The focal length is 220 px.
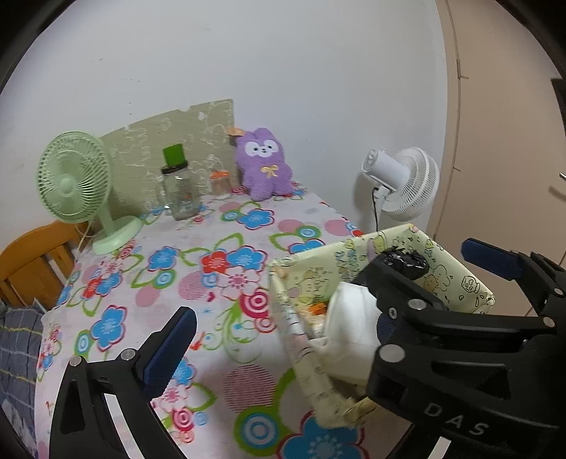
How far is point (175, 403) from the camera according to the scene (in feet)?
0.564

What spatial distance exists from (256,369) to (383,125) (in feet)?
2.987

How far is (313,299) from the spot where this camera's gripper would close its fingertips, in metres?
0.120

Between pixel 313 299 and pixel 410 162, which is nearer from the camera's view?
pixel 313 299

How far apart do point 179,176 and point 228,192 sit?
16.5 centimetres

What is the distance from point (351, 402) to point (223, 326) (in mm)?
202

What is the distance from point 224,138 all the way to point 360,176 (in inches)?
21.39

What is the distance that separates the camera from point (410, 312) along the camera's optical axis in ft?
0.208

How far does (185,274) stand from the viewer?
0.345m

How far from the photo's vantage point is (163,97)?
425 millimetres

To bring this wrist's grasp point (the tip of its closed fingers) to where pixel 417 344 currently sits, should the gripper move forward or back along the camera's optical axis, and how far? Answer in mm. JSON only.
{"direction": "back", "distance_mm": 77}

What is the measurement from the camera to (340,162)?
750 mm

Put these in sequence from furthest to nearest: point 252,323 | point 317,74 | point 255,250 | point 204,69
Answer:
point 317,74 > point 204,69 > point 255,250 > point 252,323

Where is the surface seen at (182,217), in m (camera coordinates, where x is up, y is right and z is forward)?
(0.075, -0.259, 0.505)

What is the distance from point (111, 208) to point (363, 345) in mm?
742

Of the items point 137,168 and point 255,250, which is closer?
point 255,250

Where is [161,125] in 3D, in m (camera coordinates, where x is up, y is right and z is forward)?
(0.343, -0.349, 0.470)

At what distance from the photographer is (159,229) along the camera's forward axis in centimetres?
48.4

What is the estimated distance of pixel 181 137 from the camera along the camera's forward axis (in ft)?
1.689

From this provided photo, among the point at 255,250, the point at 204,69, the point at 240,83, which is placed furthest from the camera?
the point at 240,83

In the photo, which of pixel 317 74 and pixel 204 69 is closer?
pixel 204 69

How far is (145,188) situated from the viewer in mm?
545

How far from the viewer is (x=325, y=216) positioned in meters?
0.471

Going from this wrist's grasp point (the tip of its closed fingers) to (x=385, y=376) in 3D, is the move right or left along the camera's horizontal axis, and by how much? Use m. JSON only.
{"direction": "right", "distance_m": 0.029}

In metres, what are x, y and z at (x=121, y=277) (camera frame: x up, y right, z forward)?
(-0.061, -0.331, 0.345)

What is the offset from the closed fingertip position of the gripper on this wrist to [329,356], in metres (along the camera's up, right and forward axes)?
(-0.056, 0.037, 0.033)

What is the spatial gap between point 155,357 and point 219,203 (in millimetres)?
537
